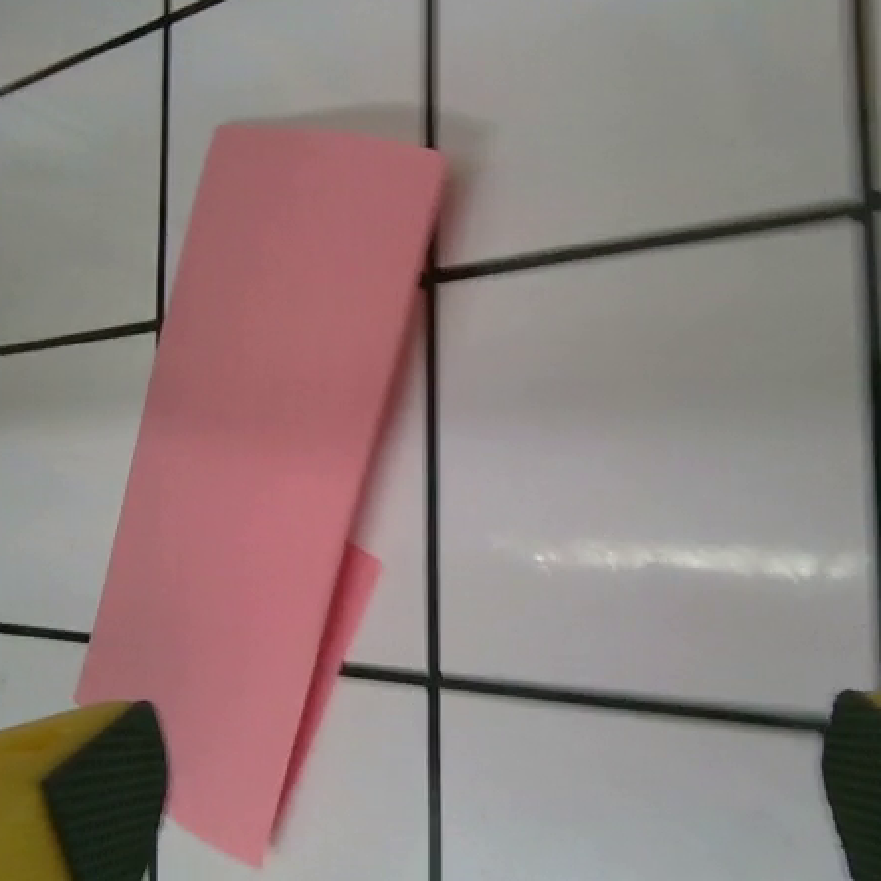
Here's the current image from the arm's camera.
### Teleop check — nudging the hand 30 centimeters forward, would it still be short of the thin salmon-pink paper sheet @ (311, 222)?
no

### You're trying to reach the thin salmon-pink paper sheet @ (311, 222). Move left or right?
left

